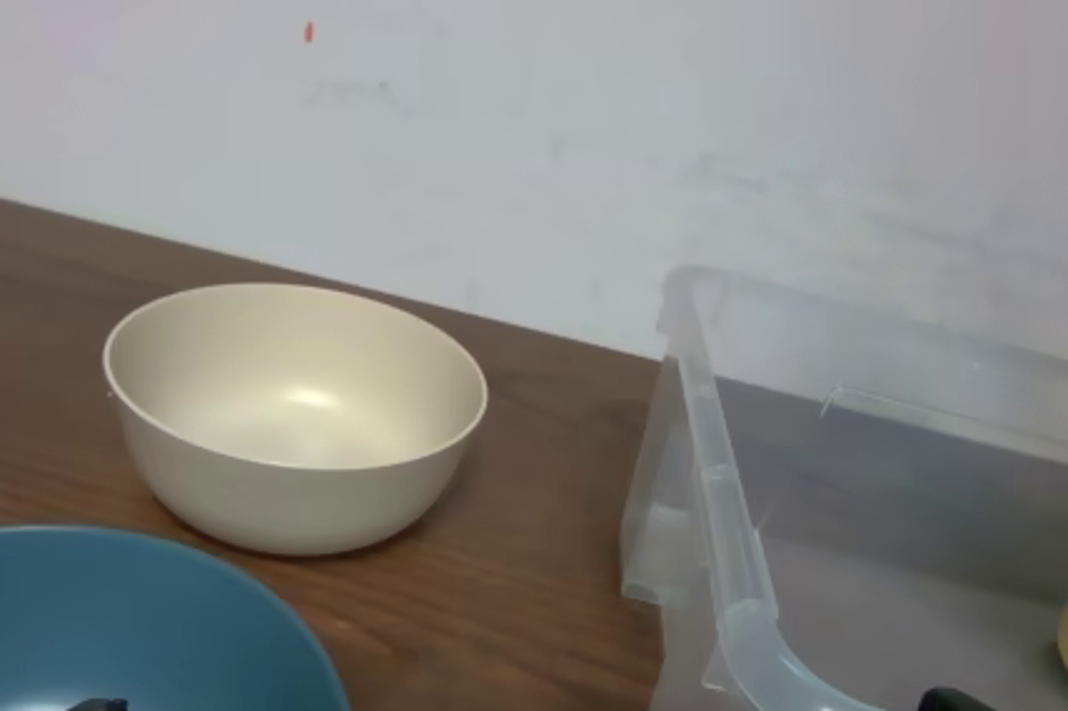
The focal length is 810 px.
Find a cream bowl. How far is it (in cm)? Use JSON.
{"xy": [303, 400], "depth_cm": 43.9}
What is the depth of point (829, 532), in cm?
43.8
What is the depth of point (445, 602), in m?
0.35
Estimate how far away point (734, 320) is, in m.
0.38
